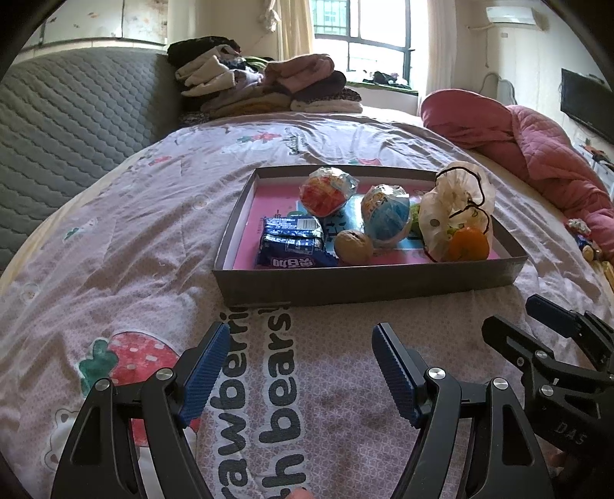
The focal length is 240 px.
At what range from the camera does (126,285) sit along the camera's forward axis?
191mm

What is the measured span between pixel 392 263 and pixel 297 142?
432mm

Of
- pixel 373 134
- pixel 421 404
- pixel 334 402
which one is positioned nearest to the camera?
pixel 421 404

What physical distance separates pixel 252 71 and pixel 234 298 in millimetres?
1564

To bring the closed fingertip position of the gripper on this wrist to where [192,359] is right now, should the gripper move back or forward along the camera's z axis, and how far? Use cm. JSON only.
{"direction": "back", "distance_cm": 5.3}

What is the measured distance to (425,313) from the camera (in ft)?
0.543

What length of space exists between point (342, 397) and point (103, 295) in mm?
239

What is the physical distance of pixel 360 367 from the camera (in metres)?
0.136

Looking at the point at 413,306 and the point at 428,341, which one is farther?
the point at 413,306

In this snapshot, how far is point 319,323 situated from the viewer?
16.5 centimetres

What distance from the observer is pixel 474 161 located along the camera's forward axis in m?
0.445

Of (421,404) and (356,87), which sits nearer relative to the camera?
(421,404)

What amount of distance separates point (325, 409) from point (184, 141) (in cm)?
78.1

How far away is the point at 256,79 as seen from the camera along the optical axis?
3.502ft

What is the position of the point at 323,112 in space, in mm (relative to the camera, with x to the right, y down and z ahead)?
(105, -778, 1041)

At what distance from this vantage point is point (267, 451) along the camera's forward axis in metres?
0.099

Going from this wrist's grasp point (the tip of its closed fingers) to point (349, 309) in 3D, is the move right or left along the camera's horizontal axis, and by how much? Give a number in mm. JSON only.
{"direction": "right", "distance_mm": 35}

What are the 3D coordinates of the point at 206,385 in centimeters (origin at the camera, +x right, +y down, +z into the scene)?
(-3.7, 4.7, 7.7)

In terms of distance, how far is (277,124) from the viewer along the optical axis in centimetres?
66.4

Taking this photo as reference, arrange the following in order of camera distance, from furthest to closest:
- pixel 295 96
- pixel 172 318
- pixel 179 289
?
pixel 295 96 → pixel 179 289 → pixel 172 318

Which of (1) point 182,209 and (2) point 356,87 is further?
(2) point 356,87

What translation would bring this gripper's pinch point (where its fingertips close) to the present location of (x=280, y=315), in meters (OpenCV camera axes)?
(-0.016, 0.004, 0.041)

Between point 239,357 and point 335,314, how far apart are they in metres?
0.075

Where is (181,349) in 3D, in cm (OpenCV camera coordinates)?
(-8.6, 6.0, 14.3)

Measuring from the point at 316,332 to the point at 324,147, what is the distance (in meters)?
0.452

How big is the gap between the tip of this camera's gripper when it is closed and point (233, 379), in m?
0.057

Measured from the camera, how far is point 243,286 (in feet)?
0.547
